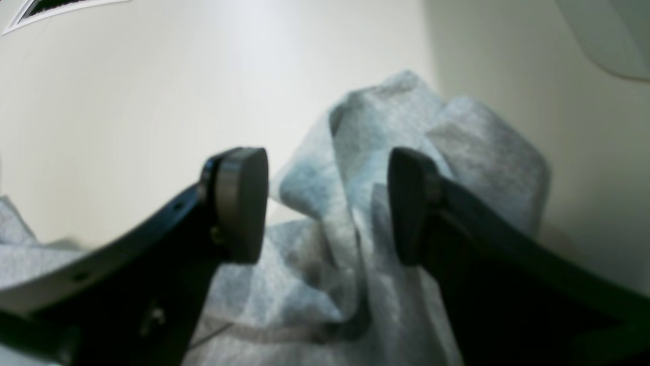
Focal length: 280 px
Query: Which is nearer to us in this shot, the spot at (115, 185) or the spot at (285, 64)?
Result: The spot at (115, 185).
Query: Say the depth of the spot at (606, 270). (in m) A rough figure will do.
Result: 0.15 m.
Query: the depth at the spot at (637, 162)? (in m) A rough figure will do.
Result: 0.18 m.
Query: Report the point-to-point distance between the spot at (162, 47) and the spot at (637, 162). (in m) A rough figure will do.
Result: 0.40 m.
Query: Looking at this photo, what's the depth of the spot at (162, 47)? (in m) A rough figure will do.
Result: 0.28 m.
